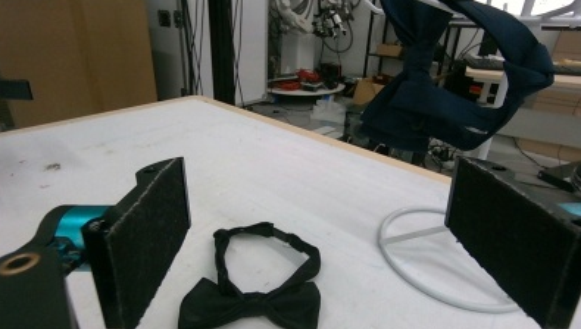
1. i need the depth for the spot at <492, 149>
roughly 223.2 cm
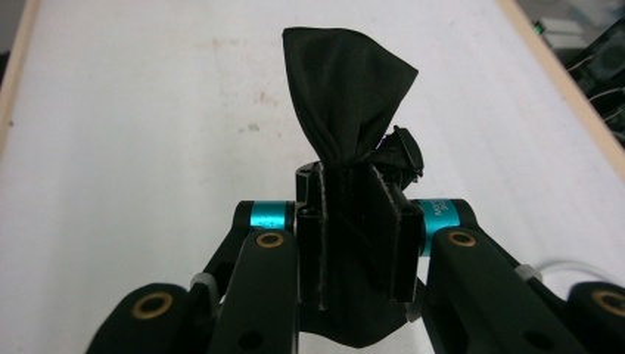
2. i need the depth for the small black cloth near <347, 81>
roughly 9.6 cm
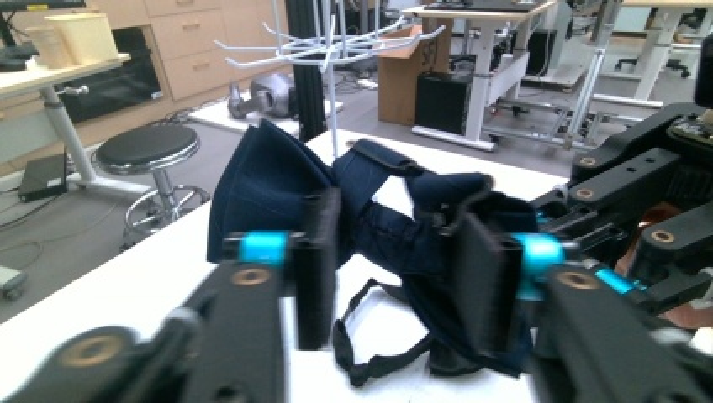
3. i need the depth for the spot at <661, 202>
roughly 14.1 cm
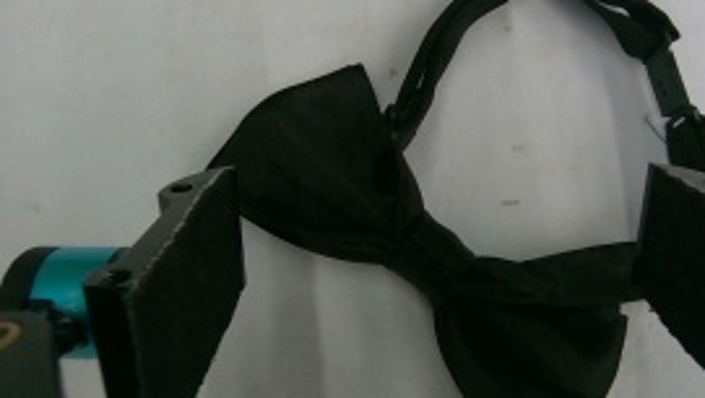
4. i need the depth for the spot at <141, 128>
roughly 13.8 cm
